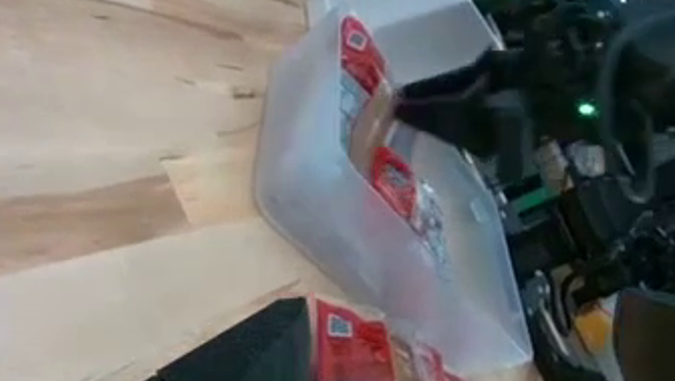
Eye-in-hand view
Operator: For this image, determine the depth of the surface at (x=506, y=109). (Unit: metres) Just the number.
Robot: 0.42
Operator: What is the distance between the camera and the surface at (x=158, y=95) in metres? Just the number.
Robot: 0.35
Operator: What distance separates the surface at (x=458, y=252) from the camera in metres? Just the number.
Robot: 0.46
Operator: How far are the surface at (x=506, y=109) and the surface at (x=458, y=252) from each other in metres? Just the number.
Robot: 0.11
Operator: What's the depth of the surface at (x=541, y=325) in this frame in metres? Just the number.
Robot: 0.75
